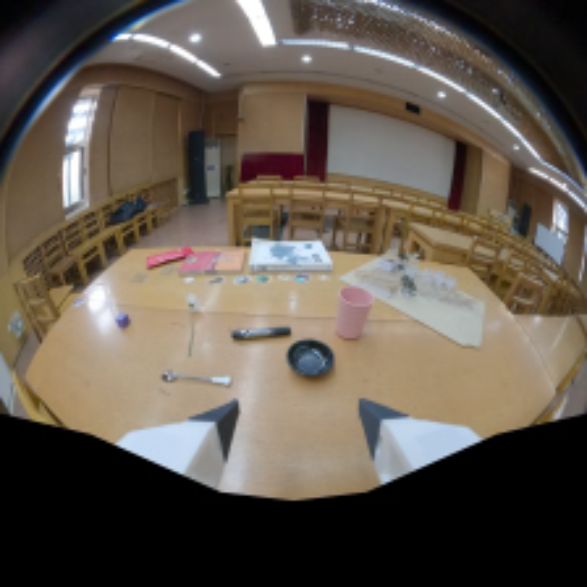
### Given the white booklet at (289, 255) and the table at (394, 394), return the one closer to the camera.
The table is in front.

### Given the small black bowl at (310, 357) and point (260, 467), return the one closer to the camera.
Point (260, 467) is in front.

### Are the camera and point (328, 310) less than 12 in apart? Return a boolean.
False

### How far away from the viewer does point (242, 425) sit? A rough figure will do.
Roughly 0.32 m.

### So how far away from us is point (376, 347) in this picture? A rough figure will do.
Roughly 0.49 m from the viewpoint.

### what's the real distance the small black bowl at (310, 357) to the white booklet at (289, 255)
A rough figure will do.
Just about 0.44 m.

